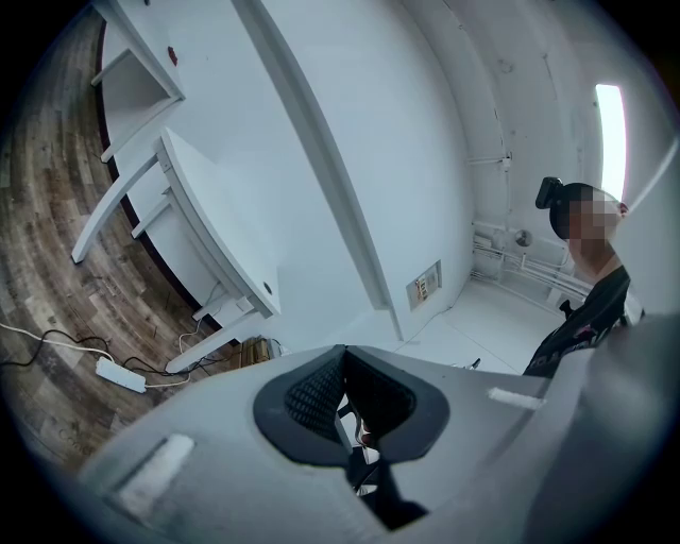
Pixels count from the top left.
Work out how far the point at x=398, y=265 is from the camera's viewpoint. Measure in metres. Round it. -> Approximately 1.4 m.
How far from the point at x=387, y=344 is the point at x=300, y=168? Measure in metres. Round it. -> Approximately 2.1 m.
checking depth order, the point at x=359, y=188 or the point at x=387, y=344 nearer the camera? -> The point at x=359, y=188.
